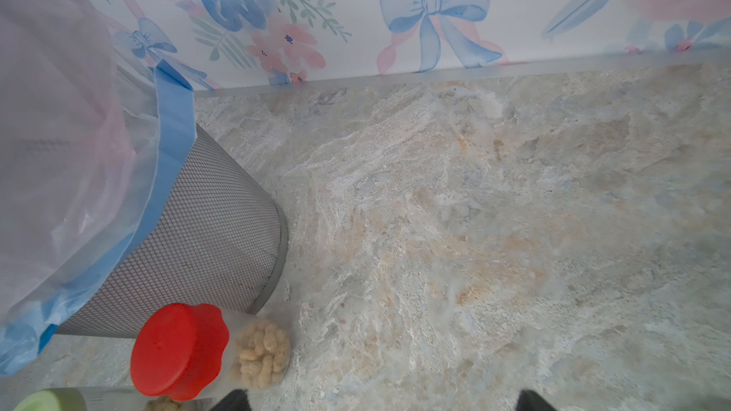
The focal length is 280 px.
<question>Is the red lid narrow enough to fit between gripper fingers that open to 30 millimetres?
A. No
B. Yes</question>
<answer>A.</answer>
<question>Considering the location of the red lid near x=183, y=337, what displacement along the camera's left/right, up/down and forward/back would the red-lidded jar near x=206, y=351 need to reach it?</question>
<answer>15 millimetres left / 11 millimetres up / 3 millimetres back</answer>
